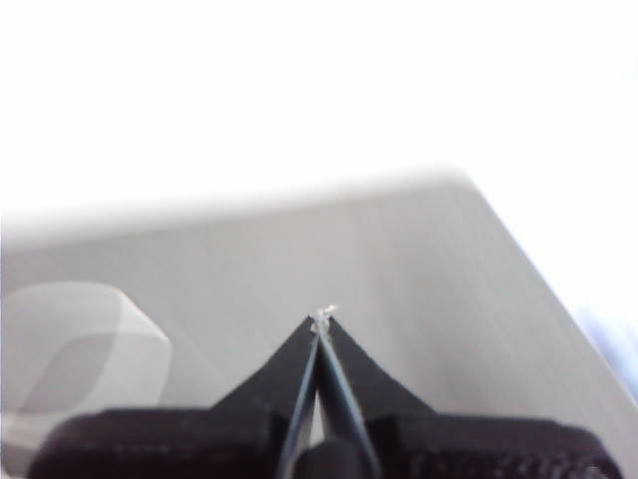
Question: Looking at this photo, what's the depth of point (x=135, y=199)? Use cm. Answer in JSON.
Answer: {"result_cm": 71.1}

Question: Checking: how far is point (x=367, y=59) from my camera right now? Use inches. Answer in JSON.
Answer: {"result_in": 24.9}

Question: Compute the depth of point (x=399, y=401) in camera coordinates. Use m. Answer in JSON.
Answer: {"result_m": 0.083}

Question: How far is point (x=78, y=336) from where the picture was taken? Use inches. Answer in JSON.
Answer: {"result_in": 21.6}

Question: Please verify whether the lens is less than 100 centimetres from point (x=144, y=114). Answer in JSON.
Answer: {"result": true}

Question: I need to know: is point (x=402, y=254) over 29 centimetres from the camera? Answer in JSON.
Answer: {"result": true}

